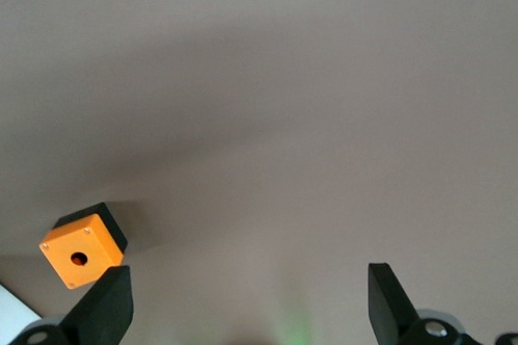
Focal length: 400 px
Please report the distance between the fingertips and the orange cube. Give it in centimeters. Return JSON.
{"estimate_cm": 44}

